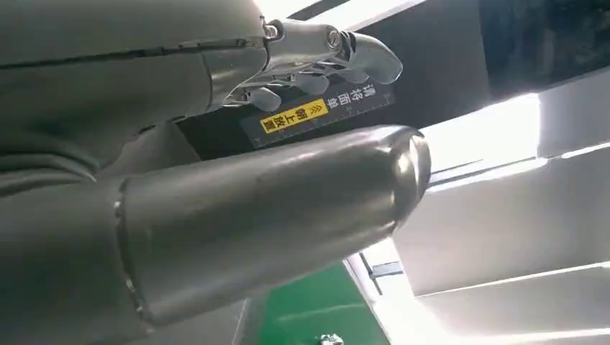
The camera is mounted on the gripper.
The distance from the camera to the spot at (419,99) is 32.2 cm.
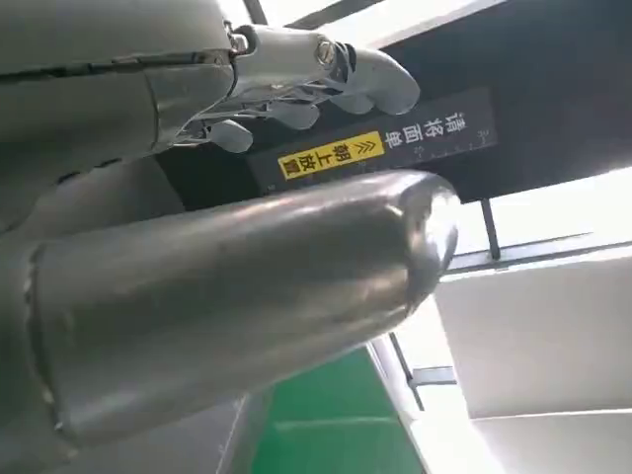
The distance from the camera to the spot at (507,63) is 25.4 cm.
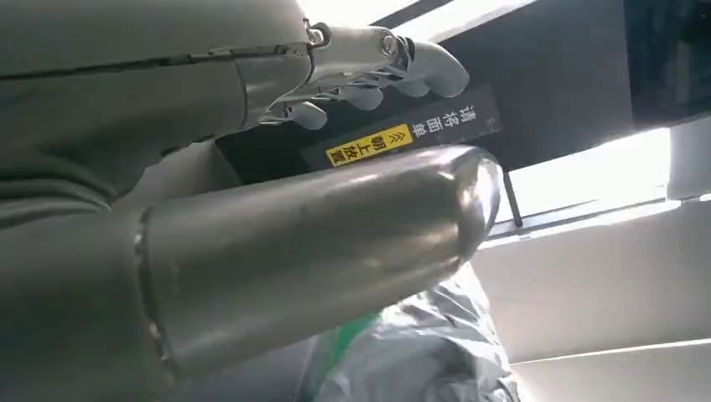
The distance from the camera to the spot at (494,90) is 27.4 cm.
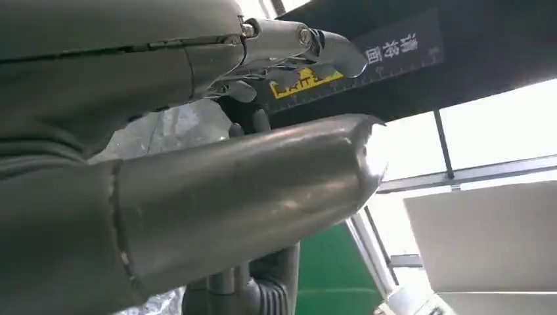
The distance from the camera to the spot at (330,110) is 26.4 cm.
